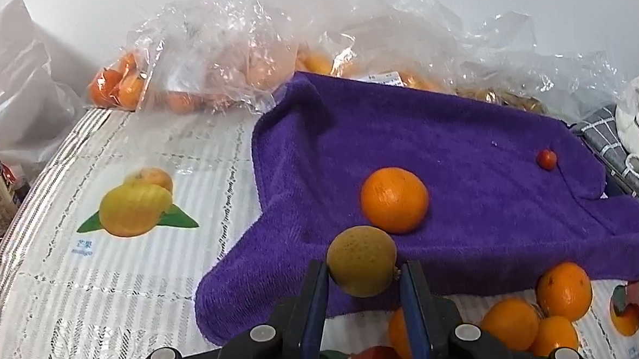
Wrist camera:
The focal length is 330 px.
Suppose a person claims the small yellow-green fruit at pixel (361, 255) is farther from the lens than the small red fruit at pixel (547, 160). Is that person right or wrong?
Wrong

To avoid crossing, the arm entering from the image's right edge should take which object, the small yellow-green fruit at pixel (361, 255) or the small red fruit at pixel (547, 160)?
The small red fruit

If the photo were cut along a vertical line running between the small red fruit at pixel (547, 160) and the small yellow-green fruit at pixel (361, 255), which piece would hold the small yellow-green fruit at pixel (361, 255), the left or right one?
Left

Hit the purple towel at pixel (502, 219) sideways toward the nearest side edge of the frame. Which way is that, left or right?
Right

